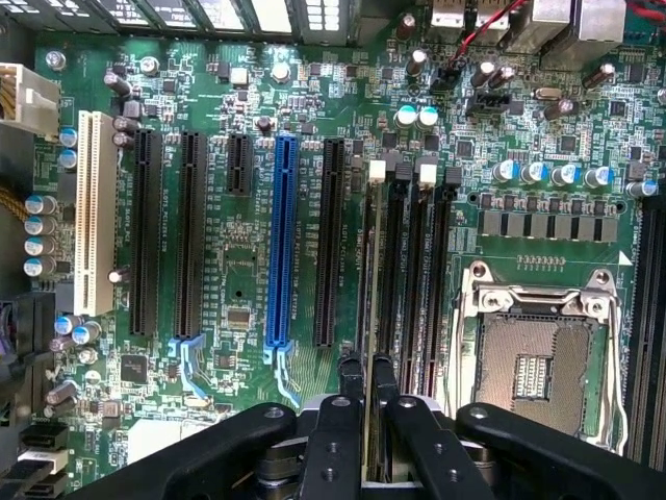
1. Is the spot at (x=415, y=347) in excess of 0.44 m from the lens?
Nope
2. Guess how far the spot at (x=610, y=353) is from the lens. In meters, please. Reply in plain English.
As far as I can tell, the spot at (x=610, y=353) is 0.185 m from the camera.
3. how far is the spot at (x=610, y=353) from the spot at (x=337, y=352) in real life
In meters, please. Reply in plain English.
The distance from the spot at (x=337, y=352) to the spot at (x=610, y=353) is 0.124 m.
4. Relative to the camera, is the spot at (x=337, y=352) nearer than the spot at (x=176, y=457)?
Nope
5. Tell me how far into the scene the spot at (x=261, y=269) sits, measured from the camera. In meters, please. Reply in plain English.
The spot at (x=261, y=269) has a depth from the camera of 0.184 m.
